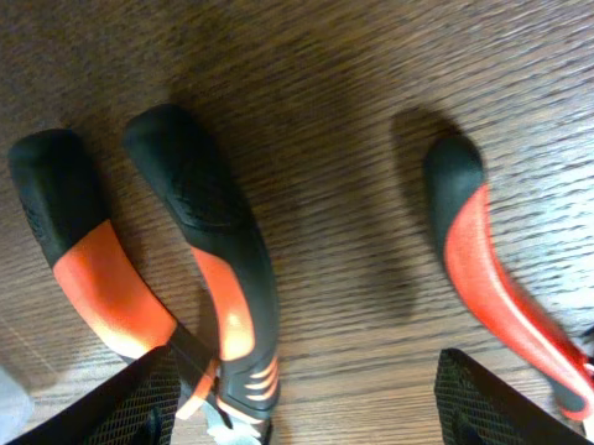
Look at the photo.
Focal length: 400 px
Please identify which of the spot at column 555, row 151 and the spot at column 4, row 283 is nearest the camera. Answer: spot at column 555, row 151
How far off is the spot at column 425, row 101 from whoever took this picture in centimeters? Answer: 7.8
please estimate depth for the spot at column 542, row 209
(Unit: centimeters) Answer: 8.5
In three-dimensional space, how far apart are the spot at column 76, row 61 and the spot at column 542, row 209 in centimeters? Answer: 10.6
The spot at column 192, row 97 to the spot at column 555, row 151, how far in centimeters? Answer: 7.6
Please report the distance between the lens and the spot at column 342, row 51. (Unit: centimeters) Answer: 7.6
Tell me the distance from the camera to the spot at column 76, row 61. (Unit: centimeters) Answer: 8.7
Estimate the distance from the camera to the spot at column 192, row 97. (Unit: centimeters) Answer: 8.7
